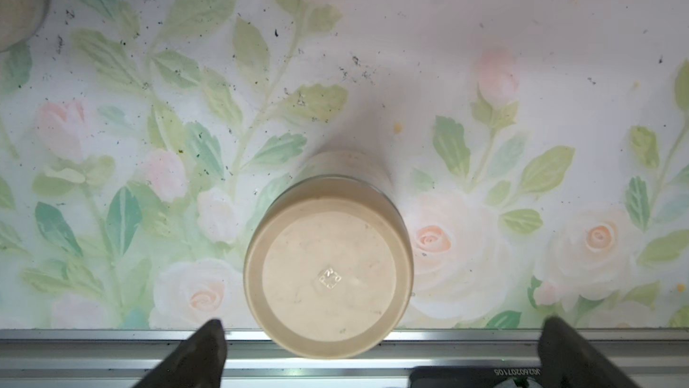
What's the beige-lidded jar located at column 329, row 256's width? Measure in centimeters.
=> 8.3 cm
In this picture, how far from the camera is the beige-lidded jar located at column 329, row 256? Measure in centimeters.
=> 15.2 cm
